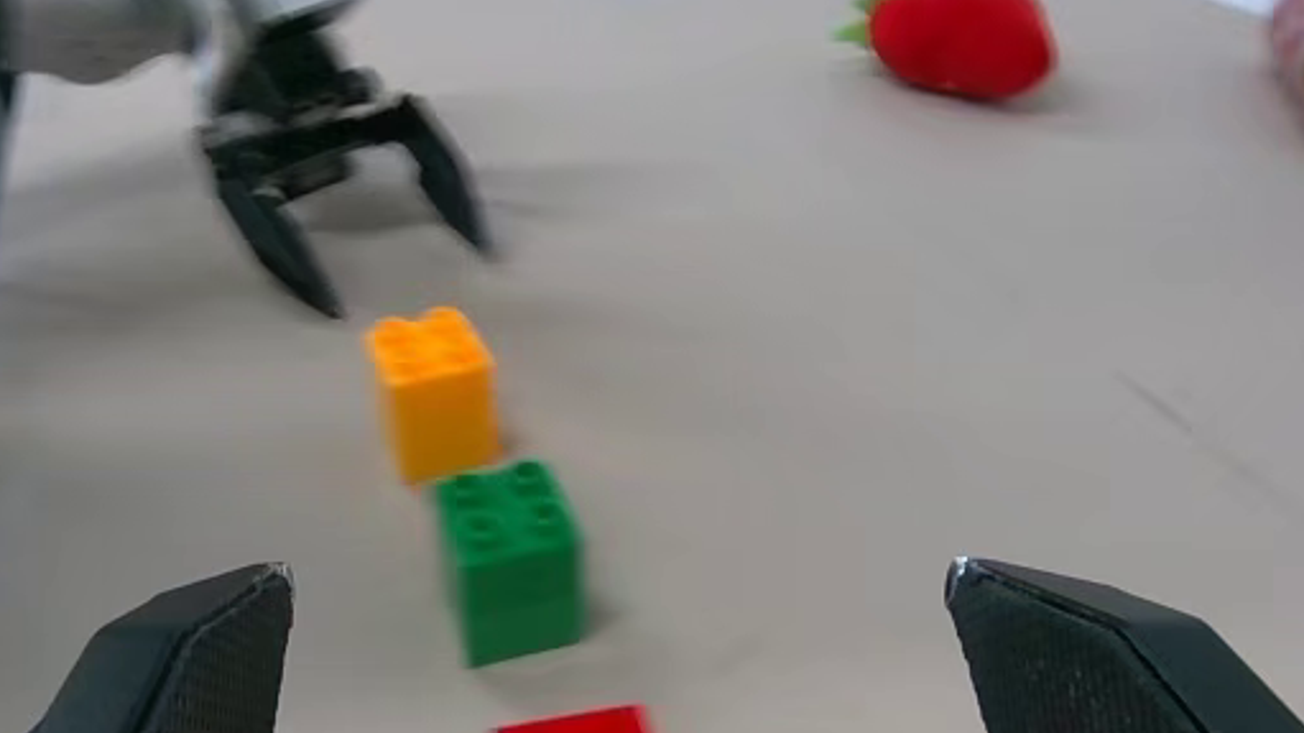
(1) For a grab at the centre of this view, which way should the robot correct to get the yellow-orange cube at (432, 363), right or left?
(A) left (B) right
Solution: (A) left
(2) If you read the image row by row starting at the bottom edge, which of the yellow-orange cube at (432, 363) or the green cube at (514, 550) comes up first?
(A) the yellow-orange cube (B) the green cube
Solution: (B) the green cube
